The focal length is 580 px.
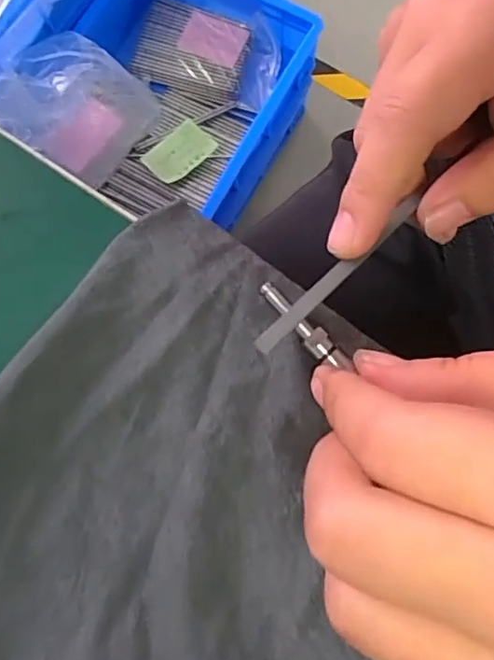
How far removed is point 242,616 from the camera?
0.17m

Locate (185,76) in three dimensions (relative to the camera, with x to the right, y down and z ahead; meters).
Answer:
(-0.092, -0.381, 0.811)

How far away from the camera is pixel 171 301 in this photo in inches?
7.02

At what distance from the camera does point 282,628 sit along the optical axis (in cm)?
17.4

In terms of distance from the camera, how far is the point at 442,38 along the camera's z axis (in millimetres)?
148

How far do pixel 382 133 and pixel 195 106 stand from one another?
72.6 centimetres

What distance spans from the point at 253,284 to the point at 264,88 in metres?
0.70

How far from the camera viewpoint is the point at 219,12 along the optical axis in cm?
79.4

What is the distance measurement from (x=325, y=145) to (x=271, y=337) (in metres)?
0.88

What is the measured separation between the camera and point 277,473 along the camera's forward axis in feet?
0.58

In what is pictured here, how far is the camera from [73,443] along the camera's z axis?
17.7 cm

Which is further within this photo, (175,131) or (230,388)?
(175,131)

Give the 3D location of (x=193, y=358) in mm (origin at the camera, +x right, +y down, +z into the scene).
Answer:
(-15, 5, 176)

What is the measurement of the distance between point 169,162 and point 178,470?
0.67m

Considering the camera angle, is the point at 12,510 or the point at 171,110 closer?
the point at 12,510

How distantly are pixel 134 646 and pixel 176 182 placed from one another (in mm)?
672

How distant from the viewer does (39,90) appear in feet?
1.99

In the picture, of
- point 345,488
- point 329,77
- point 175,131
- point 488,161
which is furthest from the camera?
point 329,77

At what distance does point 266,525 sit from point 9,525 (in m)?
0.07

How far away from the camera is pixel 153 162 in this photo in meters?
0.78

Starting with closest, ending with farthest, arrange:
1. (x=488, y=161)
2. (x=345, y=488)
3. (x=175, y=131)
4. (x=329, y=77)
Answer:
1. (x=345, y=488)
2. (x=488, y=161)
3. (x=175, y=131)
4. (x=329, y=77)

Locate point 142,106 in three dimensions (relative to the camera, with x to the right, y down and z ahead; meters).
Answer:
(-0.142, -0.308, 0.753)

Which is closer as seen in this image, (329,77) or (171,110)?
(171,110)
